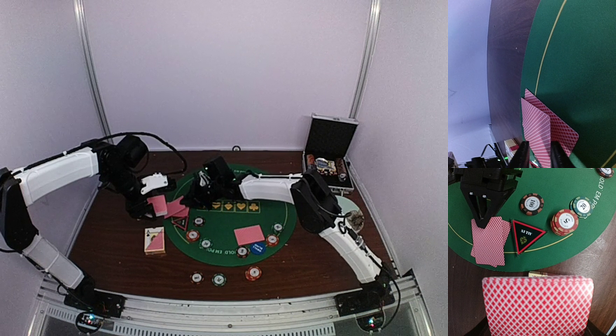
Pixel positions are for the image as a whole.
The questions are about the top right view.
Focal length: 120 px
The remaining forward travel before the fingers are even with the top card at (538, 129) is 0.02 metres.
